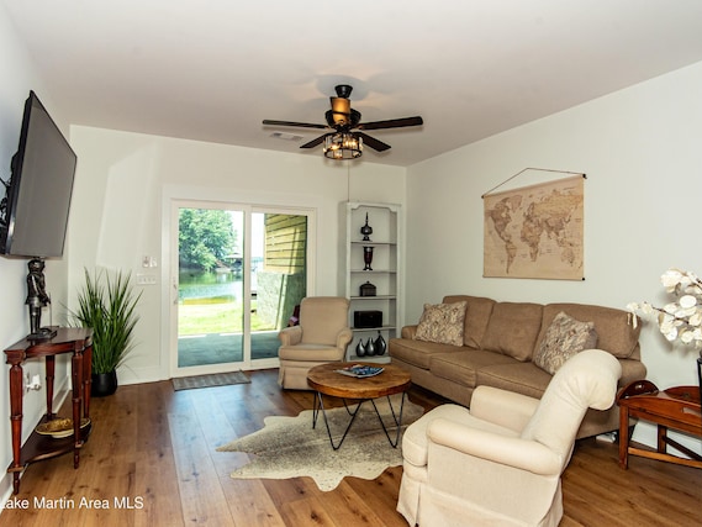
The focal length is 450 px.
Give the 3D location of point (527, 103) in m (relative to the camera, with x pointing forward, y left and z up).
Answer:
(3.85, -1.49, 1.36)

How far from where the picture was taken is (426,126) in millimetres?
4491

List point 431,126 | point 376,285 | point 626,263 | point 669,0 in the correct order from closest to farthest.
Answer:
point 669,0, point 626,263, point 431,126, point 376,285

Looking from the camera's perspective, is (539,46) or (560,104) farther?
(560,104)

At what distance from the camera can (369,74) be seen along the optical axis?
3.27 meters

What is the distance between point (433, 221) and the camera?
5.76m

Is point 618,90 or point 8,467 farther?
point 618,90

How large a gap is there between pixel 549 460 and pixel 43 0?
3.33 m

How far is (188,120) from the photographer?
432 cm

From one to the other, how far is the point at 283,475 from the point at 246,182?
11.7ft

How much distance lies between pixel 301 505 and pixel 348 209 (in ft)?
12.5

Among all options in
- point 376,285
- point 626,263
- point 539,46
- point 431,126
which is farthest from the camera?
point 376,285

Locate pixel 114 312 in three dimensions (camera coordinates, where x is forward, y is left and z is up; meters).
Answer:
(4.33, 2.29, -0.48)

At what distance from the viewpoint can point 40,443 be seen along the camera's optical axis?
8.86 feet

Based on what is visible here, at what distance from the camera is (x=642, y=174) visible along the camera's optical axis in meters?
3.43

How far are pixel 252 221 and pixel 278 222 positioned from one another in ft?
1.17

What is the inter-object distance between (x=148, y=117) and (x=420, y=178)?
3364 mm

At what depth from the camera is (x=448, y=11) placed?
8.06 feet

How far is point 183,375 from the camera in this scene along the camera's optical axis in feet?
16.7

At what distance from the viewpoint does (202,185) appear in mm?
5154

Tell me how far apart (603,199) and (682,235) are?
668 mm

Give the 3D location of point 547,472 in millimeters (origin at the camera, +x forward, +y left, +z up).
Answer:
(1929, -830, -883)

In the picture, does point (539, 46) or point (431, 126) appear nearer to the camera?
point (539, 46)
